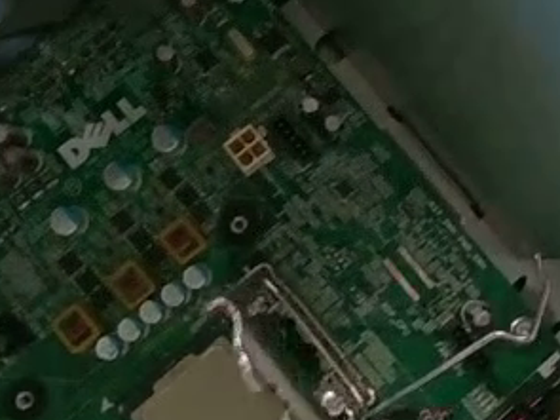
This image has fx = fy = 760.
Tell me how far into the scene point (361, 35) sits, measured from the camera. Measure in meters. Digits only. Answer: 0.209
i need the depth for point (238, 384)
Measure in meters. Digits only. Answer: 0.212
Camera distance of point (428, 122)? Measure in meters. Digits only. Answer: 0.216
Estimate how far from the lens point (502, 354) is. Measure in meters. Digits only. Answer: 0.217
what is distance of point (412, 192) to the camera
Measure in meters. Digits only. Answer: 0.221
In this picture, how far from the camera is point (143, 284)? Measure in meters. Digits only. Answer: 0.213
